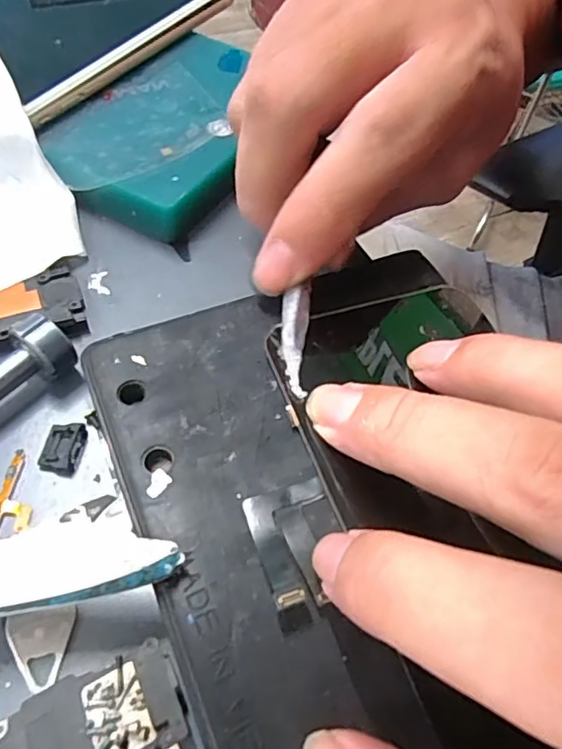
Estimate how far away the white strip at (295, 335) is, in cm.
15.2
